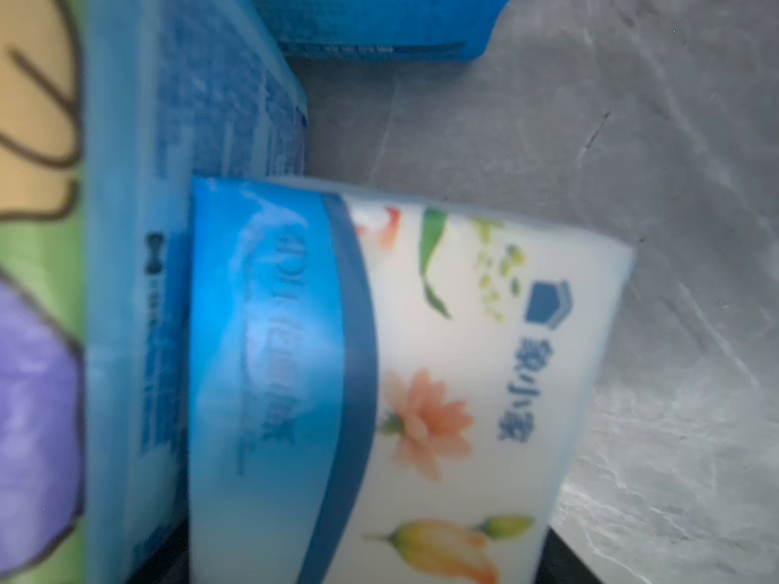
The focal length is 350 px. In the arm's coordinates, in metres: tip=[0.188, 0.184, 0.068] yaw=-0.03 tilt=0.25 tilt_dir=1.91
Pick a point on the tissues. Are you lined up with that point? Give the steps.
Tissues: pixel (390, 379)
Where the gripper would land: (380, 400)
Error right in the image ≈ 0.006 m
Error up in the image ≈ 0.050 m
Image right, in the arm's axes = (cos(yaw), sin(yaw)) = (cos(-0.03), sin(-0.03)) = (1.000, -0.030)
Image up, in the arm's axes = (-sin(yaw), cos(yaw)) = (0.030, 1.000)
Move = error right · image right + error up · image up = 0.006 · (1.000, -0.030) + 0.050 · (0.030, 1.000) = (0.007, 0.050) m
Target = tip + move = (0.188, 0.184) + (0.007, 0.050) = (0.195, 0.234) m
Distance to move = √(0.007² + 0.050²) = 0.050 m
Lined up (within 0.02 m)? 0.050 ≥ 0.02, so no
